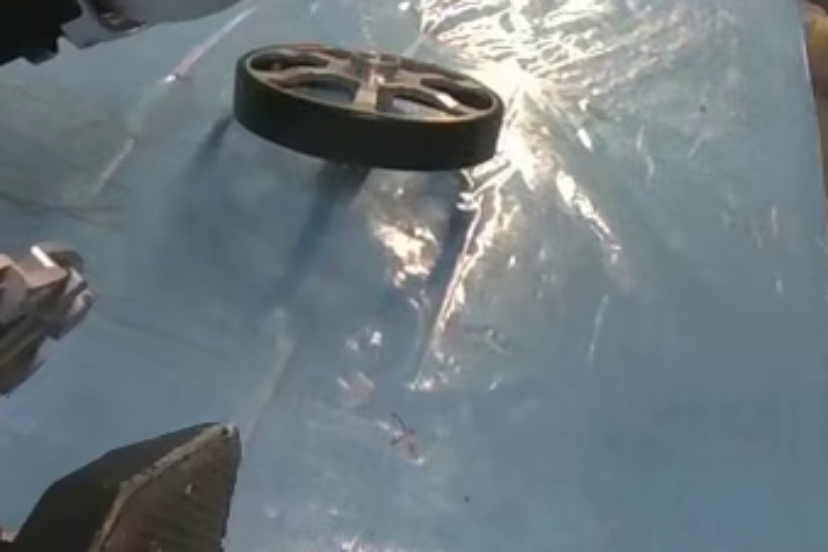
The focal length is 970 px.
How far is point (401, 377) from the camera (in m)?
0.247
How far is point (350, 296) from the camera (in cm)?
26.3
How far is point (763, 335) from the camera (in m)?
0.305
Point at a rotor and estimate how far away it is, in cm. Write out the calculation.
Pixel: (370, 103)
Edges: (234, 92), (501, 126)
Span in pixels = √((501 - 234)² + (126 - 92)²) = 269 px
Real span ≈ 7.6 cm
Depth = focal length × real span / span in pixels = 970 × 7.6 / 269 = 27.4 cm
